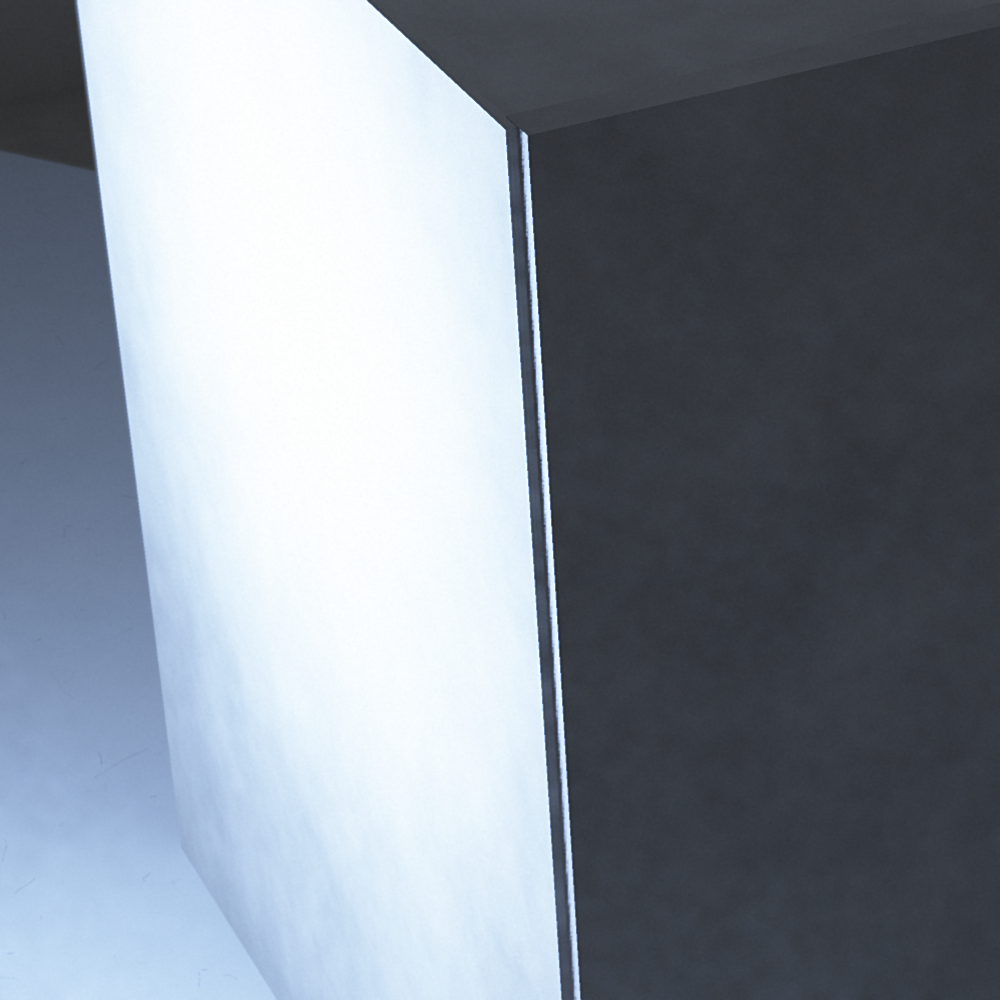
Q: distance from camera to pixel (53, 888) in feet? Format: JSON
A: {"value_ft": 5.6}
Q: distance from camera to pixel (766, 105) in feet? Format: JSON
A: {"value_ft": 3.7}
Q: Depth difference? pixel (86, 454) vs. pixel (351, 909). Give it in feet. Format: JSON
A: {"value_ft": 1.9}
Q: How far does pixel (86, 454) sit from pixel (351, 909) in feet? Format: JSON
A: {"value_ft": 2.0}
Q: If I'm looking through this camera, how far away is pixel (720, 318) in feet? Format: JSON
A: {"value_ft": 3.8}
Q: When you look at this picture and think about how far things are from the camera, which would you say is nearer, pixel (66, 577) or pixel (378, 34)? Format: JSON
A: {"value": "pixel (378, 34)"}
